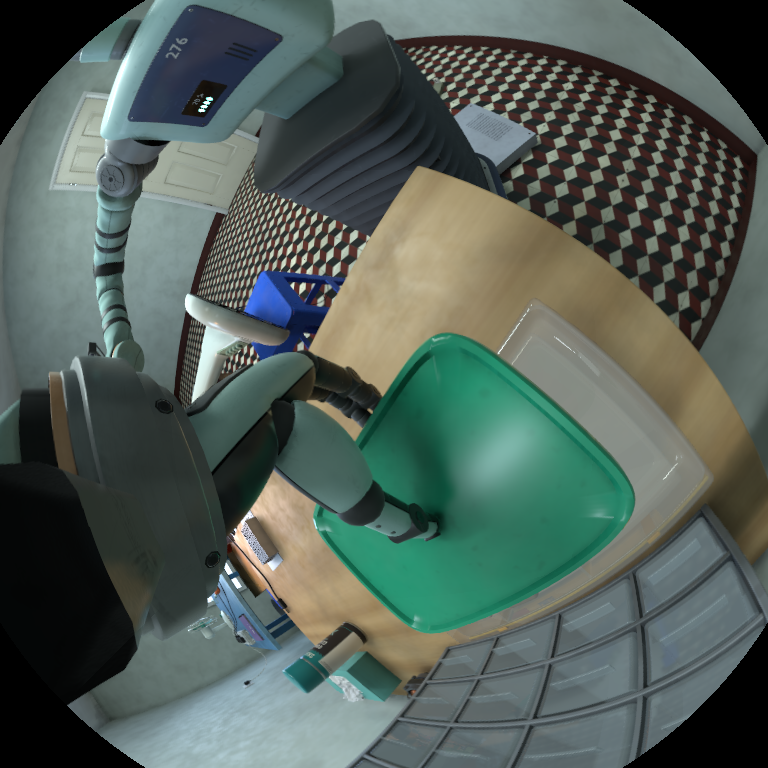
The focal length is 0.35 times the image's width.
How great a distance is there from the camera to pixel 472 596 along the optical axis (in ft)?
0.360

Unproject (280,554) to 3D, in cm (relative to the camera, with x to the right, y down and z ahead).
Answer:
(-23.1, 38.1, 49.5)

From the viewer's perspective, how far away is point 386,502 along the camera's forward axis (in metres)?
0.092

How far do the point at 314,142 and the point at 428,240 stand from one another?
23.7 centimetres

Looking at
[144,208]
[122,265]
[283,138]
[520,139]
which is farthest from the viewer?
[144,208]

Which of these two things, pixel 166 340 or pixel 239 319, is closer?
pixel 239 319

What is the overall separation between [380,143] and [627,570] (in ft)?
1.915

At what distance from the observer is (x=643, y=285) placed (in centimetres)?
58.4

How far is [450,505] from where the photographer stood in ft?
0.378

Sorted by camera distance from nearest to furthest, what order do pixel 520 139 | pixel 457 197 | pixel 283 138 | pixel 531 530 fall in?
pixel 531 530, pixel 457 197, pixel 283 138, pixel 520 139

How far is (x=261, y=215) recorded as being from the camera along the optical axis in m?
1.756

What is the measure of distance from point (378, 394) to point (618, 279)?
0.727 feet

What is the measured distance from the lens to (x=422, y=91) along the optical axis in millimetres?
267

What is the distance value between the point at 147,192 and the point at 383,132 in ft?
9.357

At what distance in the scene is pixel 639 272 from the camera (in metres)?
0.585

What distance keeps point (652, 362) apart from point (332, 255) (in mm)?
1459

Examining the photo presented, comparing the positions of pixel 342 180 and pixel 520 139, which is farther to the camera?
pixel 520 139

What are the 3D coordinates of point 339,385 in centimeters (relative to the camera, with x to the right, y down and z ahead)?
(-2.3, 0.1, 14.1)

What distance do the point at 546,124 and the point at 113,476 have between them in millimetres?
1479

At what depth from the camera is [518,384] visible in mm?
93

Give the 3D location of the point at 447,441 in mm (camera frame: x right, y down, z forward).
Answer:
(28, 25, 114)

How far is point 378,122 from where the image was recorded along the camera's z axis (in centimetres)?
23.1

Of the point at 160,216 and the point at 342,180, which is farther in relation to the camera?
the point at 160,216
